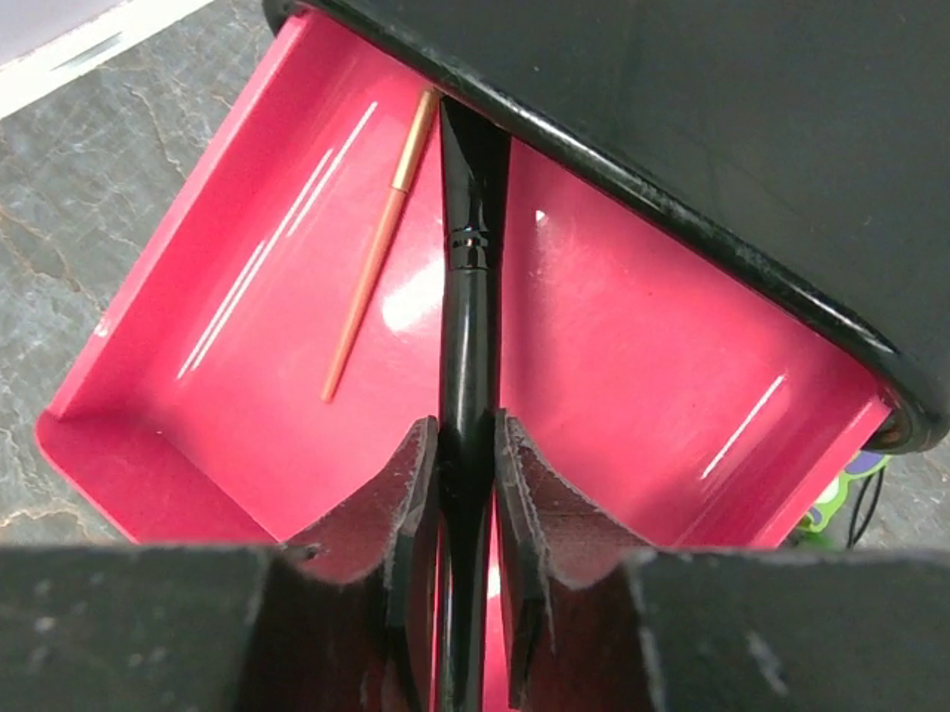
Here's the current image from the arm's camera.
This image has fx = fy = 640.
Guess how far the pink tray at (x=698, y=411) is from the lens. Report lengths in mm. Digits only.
172
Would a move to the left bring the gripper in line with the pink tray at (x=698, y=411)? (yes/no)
no
